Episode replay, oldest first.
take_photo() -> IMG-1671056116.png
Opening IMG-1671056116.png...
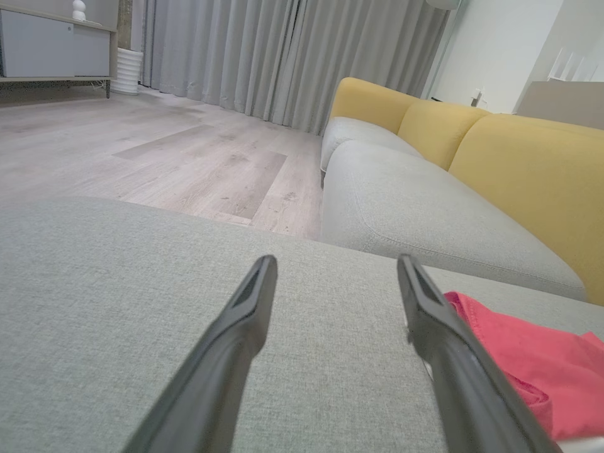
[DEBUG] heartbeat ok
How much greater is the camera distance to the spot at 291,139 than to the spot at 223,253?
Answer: approx. 262.6 centimeters
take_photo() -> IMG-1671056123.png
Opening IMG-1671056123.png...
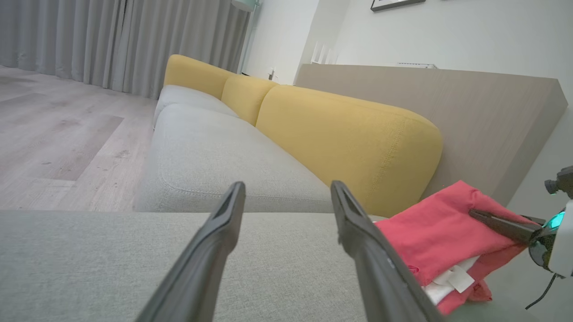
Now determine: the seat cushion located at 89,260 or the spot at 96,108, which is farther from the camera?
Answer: the spot at 96,108
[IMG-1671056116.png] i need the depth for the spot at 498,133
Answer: approx. 121.0 centimeters
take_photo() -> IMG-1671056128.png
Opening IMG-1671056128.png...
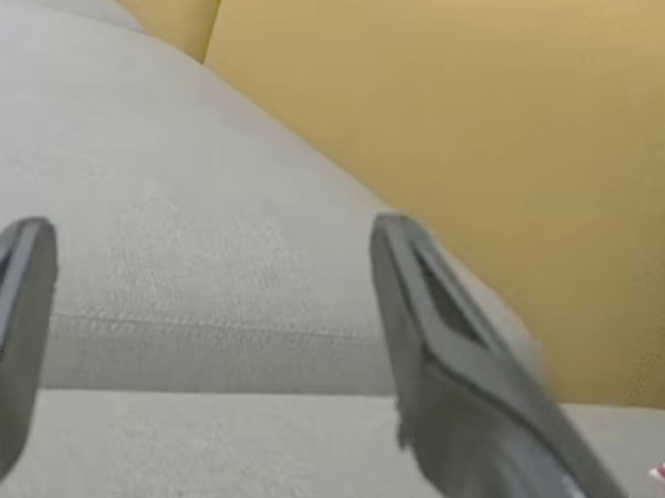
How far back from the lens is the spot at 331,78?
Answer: approx. 118.5 centimeters
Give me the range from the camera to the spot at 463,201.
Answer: approx. 91.5 centimeters
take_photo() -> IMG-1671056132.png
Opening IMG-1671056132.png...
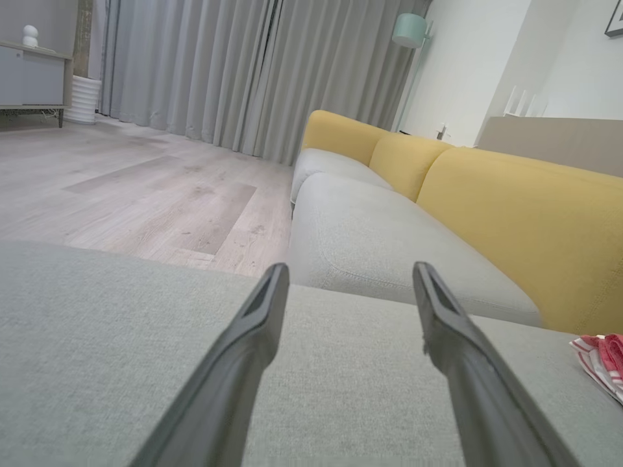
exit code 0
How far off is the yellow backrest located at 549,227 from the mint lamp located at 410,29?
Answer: approx. 276.6 centimeters
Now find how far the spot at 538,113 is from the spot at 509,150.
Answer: approx. 45.6 centimeters
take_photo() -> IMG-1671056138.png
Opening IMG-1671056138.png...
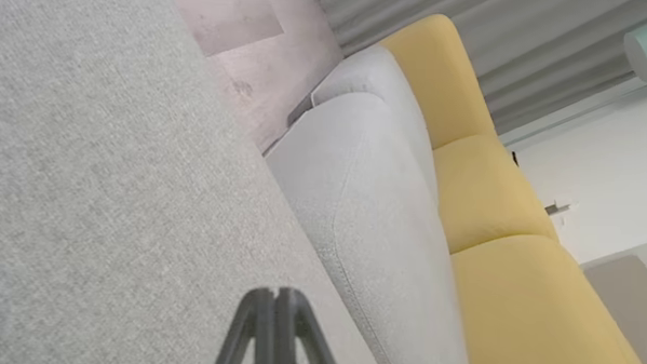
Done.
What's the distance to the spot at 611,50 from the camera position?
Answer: approx. 357.3 centimeters
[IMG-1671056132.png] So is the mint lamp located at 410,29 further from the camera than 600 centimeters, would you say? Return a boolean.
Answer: false
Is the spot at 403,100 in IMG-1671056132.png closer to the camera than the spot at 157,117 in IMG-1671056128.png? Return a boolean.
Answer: false
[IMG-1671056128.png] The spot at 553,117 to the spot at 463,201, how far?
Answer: approx. 13.7 centimeters
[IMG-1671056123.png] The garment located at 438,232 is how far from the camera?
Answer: approx. 31.6 centimeters
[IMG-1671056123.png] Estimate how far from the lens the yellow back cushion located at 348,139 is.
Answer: approx. 80.3 centimeters
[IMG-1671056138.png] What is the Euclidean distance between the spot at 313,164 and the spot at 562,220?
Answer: approx. 173.7 centimeters
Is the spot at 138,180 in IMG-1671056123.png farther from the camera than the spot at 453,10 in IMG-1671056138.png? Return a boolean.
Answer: false
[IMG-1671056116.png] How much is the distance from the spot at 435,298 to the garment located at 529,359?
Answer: approx. 18.6 centimeters
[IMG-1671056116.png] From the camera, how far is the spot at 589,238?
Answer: approx. 67.1 centimeters
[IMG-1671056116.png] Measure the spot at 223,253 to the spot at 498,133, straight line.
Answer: approx. 133.1 centimeters
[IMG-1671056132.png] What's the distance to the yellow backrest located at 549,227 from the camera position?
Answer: approx. 76.4 centimeters
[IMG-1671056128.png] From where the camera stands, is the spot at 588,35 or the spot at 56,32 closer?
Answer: the spot at 588,35
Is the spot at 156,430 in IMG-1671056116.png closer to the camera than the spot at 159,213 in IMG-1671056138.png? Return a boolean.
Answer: true
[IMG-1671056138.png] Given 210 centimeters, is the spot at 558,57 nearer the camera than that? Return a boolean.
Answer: false
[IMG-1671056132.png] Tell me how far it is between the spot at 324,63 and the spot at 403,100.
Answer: approx. 92.9 centimeters
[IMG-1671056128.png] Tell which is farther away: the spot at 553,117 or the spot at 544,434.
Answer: the spot at 553,117
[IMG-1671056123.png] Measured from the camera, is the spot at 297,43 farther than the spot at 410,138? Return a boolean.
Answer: true
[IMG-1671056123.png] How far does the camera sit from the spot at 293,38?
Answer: approx. 193.6 centimeters
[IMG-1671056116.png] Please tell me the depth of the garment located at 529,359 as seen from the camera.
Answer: approx. 19.7 centimeters
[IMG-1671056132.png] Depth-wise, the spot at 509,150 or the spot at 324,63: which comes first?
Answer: the spot at 509,150
